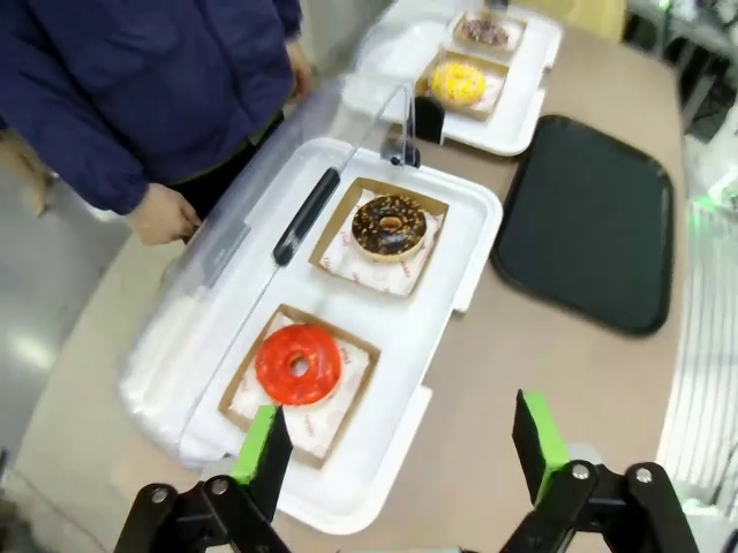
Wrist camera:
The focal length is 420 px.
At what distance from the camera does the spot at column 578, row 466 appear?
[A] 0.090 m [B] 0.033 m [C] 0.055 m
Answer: [A] 0.090 m
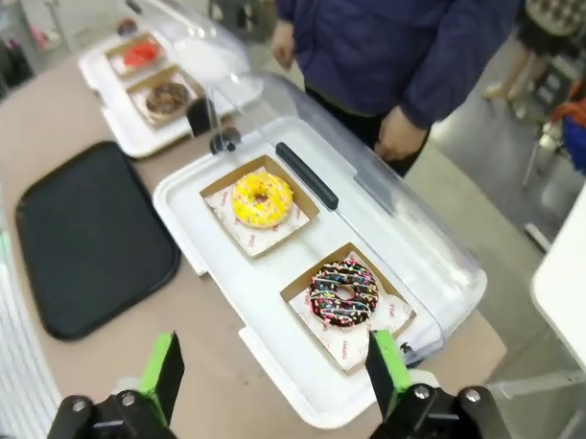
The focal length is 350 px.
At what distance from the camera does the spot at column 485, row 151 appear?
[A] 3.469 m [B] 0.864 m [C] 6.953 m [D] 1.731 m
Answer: [D] 1.731 m
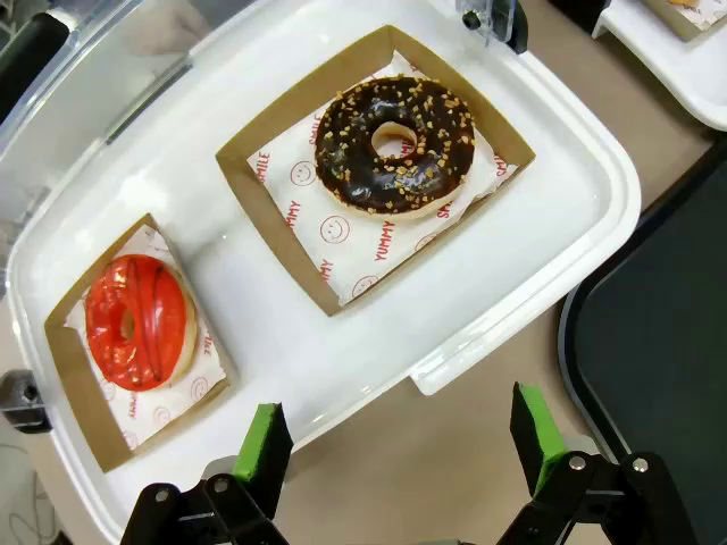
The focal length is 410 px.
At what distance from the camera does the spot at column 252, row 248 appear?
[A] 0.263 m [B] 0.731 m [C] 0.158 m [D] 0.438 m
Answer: [A] 0.263 m
